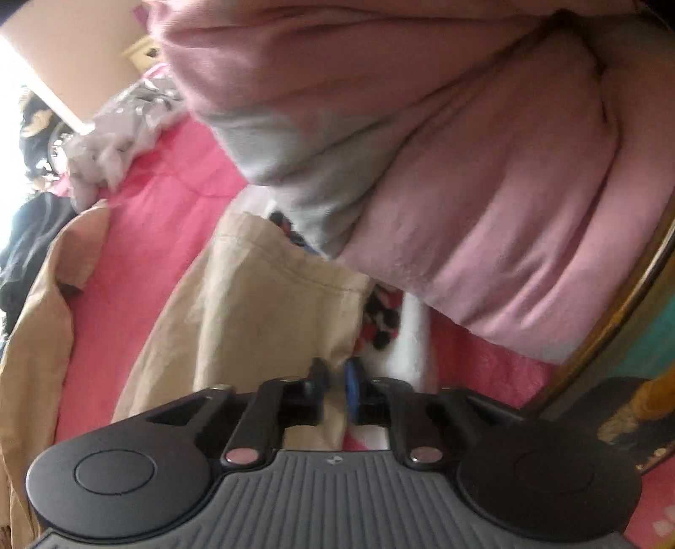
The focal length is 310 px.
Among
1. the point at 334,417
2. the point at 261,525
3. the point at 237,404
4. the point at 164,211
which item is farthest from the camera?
the point at 164,211

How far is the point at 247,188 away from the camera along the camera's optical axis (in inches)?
8.82

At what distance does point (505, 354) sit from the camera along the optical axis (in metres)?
0.12

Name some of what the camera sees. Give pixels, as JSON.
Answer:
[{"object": "pink quilt", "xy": [464, 168]}]

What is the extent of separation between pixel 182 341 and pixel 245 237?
0.213 ft

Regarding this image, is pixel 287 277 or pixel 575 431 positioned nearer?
pixel 575 431

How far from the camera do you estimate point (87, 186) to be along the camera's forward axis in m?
0.33

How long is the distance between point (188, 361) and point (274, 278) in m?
0.06

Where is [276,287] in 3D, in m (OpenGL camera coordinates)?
(-0.027, -0.001, -0.141)

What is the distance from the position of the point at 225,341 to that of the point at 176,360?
0.04 m

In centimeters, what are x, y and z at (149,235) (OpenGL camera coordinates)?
(-16.8, 4.4, -24.7)

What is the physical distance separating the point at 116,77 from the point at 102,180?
1252 mm

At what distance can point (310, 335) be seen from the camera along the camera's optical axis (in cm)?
13.7

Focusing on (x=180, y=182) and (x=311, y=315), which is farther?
(x=180, y=182)

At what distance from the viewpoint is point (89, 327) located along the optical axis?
9.17 inches

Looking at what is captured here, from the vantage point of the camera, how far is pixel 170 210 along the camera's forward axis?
25.0cm

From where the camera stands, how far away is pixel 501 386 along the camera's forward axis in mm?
120

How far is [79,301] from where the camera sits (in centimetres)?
25.9
